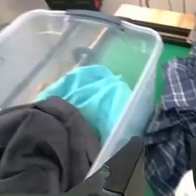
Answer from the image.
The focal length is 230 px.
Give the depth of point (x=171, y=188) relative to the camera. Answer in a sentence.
The z-distance from the camera to point (x=171, y=188) is 0.45 meters.
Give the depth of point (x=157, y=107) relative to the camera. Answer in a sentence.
The z-distance from the camera to point (x=157, y=107) is 0.54 meters.
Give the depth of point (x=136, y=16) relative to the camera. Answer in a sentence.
The z-distance from the camera to point (x=136, y=16) is 0.91 meters.
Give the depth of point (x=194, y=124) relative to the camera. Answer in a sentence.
The z-distance from the camera to point (x=194, y=124) is 0.45 meters.
